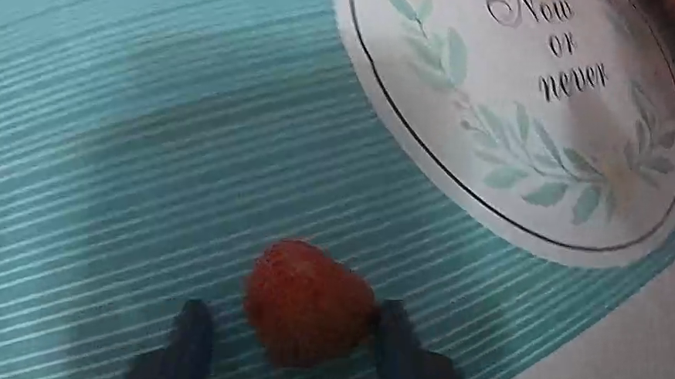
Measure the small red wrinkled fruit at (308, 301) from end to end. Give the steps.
Real size ≈ 3.2 cm
Endpoints: (276, 242), (338, 357)
Size in pixels = √((338 − 276)² + (357 − 242)²) = 131 px
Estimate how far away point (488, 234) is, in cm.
14.8
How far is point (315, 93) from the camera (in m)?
0.155
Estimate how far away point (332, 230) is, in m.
0.142
